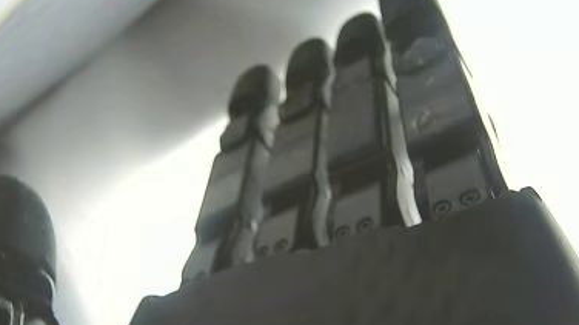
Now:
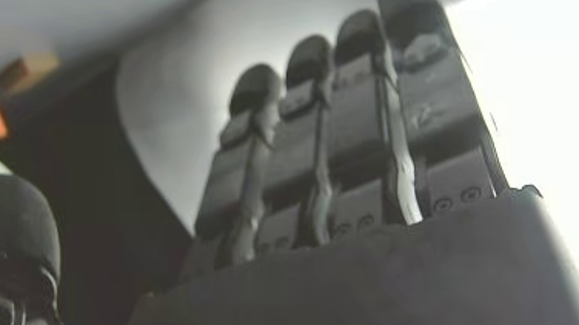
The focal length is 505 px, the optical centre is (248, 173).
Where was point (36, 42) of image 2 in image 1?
out of view
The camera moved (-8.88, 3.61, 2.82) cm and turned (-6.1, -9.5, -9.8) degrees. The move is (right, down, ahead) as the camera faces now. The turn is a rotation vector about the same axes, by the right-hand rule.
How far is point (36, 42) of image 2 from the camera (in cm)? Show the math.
Match in image 1: out of view, so can't triangulate
Depth by eye ≈ 39.7 cm
